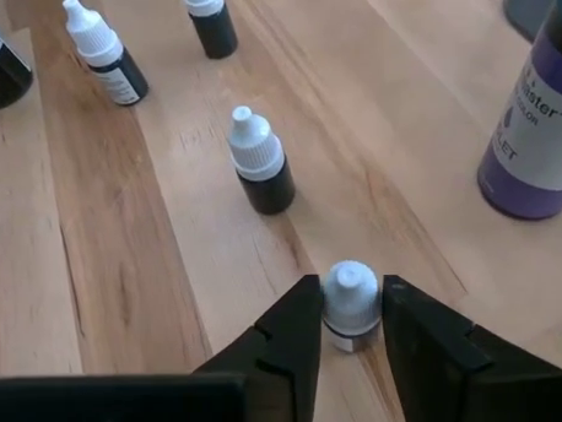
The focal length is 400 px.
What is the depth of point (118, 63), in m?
0.175
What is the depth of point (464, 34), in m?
0.196
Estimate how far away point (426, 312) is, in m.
0.080
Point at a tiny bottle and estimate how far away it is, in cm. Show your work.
Position in the image: (107, 57)
Edge pixels: (86, 61), (118, 39)
Apparent size = sqrt((118 - 86)**2 + (61 - 39)**2) = 39 px
Actual size ~ 1.7 cm
Depth = focal length * actual size / apparent size = 400 * 1.7 / 39 = 17.4 cm
